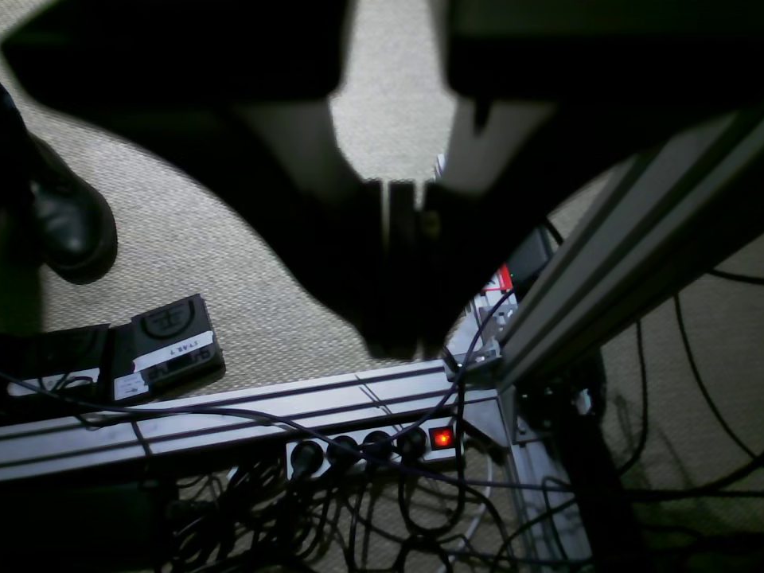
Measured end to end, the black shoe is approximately 224 mm.
